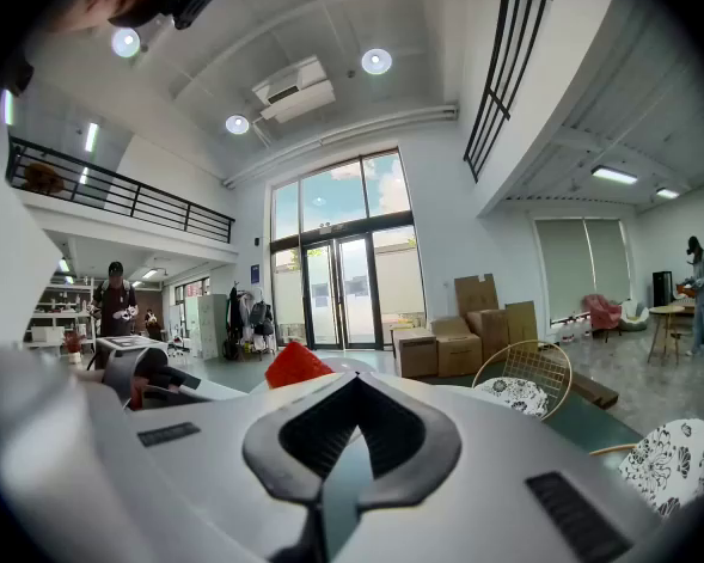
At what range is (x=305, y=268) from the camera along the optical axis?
12.682 feet

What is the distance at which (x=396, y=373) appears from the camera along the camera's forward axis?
86.18 inches

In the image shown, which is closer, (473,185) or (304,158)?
(473,185)

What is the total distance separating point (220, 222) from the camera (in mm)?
3994

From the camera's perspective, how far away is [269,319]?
11.326 ft

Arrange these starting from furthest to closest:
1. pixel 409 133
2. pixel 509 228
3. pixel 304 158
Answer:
1. pixel 304 158
2. pixel 409 133
3. pixel 509 228

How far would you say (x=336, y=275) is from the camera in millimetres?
3663

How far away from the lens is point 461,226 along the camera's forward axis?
273.6 centimetres

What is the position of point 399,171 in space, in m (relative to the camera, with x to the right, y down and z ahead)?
(0.986, -2.316, 3.386)

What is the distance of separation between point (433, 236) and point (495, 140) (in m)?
1.764

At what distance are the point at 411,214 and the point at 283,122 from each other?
3654mm

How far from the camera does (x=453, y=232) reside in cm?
278.5

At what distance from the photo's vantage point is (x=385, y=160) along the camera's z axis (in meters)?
3.497

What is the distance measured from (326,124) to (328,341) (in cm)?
477.1

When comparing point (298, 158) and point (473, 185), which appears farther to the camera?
point (298, 158)

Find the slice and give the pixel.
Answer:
[297,362]

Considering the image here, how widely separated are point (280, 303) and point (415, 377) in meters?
3.250

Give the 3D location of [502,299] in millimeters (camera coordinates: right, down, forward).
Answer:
(2471, 291, 2432)
